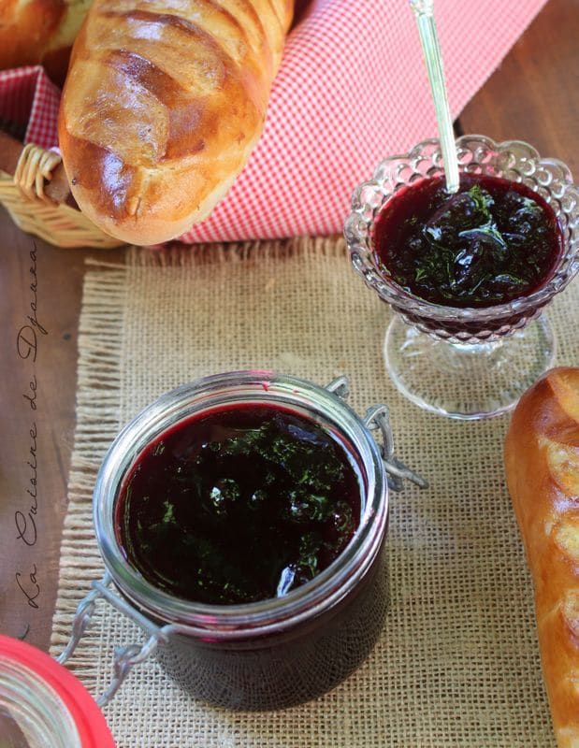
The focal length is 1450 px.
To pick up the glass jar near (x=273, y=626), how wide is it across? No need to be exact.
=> 9 cm
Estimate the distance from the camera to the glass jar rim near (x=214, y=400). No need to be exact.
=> 49 cm
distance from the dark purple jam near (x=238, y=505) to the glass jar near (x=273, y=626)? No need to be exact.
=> 4 cm
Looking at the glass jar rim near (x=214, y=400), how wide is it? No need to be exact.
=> 9 cm
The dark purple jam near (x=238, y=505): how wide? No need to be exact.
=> 8 cm
